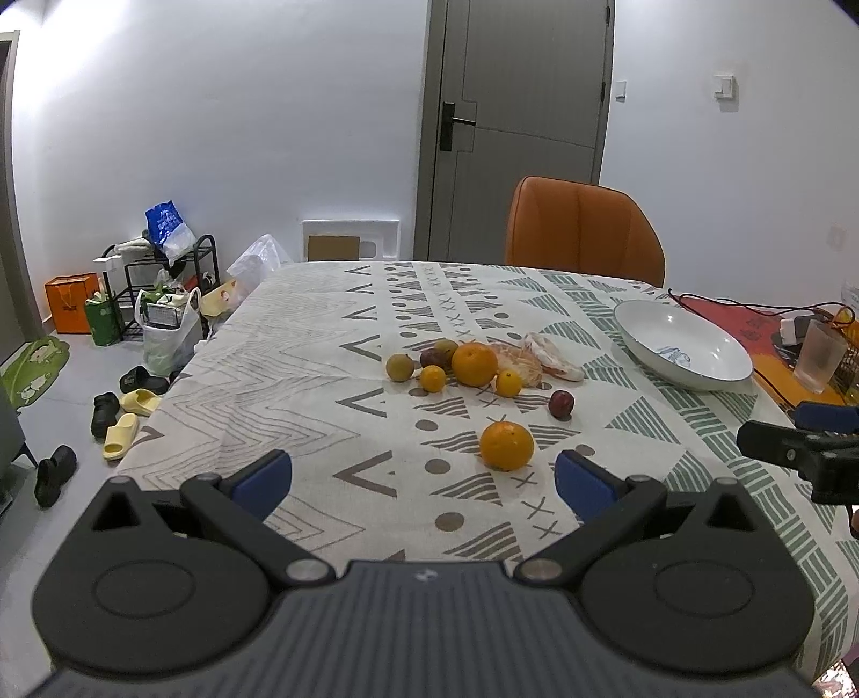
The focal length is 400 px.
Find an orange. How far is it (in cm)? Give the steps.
Location: (505, 442)
Endpoints: (480, 440), (533, 451)
Size in pixels = √((533 - 480)² + (451 - 440)²) = 54 px
True size ≈ 3.9 cm
Depth = focal length × true size / size in pixels = 400 × 3.9 / 54 = 28.9 cm
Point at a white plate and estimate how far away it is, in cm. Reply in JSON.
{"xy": [672, 340], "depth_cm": 48.5}
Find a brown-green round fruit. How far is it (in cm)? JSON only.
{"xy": [401, 366], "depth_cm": 36.8}
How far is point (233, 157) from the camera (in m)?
1.543
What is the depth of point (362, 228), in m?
1.776
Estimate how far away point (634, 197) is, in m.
1.451
